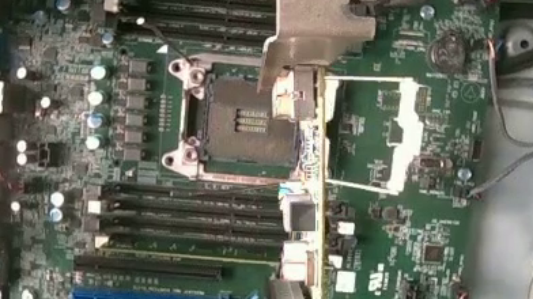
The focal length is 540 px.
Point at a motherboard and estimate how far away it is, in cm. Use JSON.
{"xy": [172, 196], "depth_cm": 32.6}
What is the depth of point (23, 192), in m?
0.313
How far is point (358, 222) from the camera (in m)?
0.333
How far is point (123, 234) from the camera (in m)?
0.323
